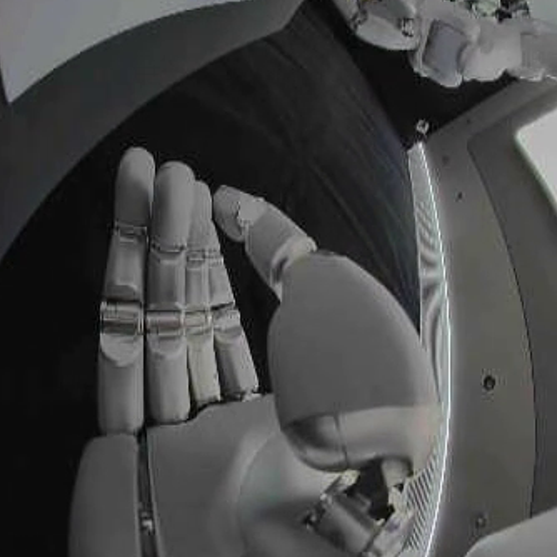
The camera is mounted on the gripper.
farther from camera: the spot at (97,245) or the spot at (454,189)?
spot at (454,189)

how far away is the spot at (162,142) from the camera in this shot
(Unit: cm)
55.8

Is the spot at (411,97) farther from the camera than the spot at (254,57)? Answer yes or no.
yes

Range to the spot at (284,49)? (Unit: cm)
107.9

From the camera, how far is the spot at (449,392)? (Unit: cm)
148.6

